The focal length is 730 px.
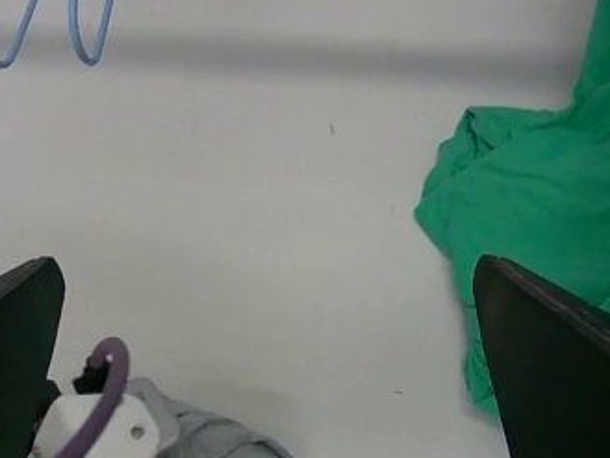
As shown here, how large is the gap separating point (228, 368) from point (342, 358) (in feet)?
0.27

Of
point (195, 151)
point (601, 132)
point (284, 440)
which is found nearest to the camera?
point (284, 440)

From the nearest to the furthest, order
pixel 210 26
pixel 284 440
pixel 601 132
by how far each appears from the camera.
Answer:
pixel 284 440, pixel 601 132, pixel 210 26

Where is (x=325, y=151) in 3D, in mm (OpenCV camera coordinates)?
(17, -69, 637)

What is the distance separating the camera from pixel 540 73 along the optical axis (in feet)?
2.20

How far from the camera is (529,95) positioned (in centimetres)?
65.7

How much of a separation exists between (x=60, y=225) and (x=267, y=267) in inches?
7.31

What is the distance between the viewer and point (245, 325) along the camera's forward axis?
1.824ft

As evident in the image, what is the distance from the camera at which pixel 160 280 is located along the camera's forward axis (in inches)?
22.80

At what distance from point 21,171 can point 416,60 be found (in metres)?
0.38

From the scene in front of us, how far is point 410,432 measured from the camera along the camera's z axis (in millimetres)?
510

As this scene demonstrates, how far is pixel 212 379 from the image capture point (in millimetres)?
535

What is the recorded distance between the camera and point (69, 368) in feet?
1.79

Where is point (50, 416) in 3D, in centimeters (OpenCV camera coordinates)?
(-11.7, 8.6, 33.2)

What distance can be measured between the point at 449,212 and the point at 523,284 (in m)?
0.45

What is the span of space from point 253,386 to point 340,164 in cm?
20.8

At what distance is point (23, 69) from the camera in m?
0.71

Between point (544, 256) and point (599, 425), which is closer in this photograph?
point (599, 425)

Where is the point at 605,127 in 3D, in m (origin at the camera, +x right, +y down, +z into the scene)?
(0.225, -0.077, 0.547)

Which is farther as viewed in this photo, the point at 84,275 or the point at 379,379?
the point at 84,275

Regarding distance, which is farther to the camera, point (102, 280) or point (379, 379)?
point (102, 280)

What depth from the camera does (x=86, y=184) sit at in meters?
0.63

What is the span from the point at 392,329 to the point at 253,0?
15.20 inches
